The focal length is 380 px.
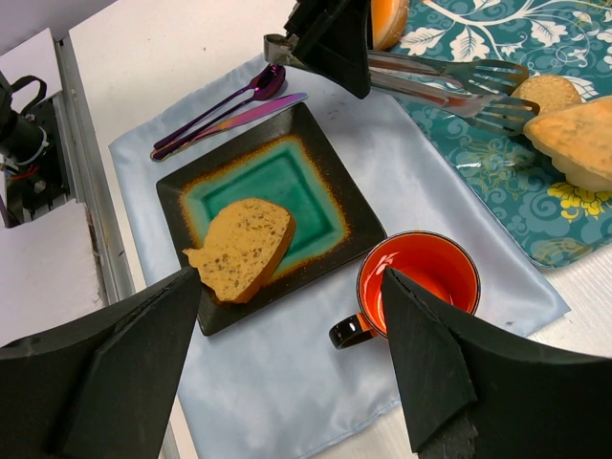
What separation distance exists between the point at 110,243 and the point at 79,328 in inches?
17.37

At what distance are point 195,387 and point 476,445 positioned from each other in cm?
35.1

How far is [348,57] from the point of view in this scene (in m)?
0.34

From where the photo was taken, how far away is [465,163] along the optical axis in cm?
39.1

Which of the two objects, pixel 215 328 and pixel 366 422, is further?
pixel 215 328

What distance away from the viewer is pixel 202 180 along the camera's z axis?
454mm

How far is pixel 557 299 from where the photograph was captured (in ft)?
1.03

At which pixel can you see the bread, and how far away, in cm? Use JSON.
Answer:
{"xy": [244, 244], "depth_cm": 38.2}

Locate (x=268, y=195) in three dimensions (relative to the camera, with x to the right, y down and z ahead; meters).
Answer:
(-0.044, -0.046, 0.434)

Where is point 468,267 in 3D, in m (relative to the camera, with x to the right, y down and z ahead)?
(0.120, 0.024, 0.278)

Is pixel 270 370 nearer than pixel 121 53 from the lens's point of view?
Yes

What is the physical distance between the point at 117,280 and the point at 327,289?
0.26 m

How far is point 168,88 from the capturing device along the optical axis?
0.56 meters

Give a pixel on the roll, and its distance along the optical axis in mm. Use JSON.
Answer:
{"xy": [547, 91], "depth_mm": 355}

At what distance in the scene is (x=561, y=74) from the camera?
40.0cm

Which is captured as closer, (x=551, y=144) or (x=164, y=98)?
(x=551, y=144)

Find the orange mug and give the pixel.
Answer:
[421,277]

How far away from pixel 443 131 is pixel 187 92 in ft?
1.19

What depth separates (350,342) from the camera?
1.041 ft

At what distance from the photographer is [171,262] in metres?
0.44
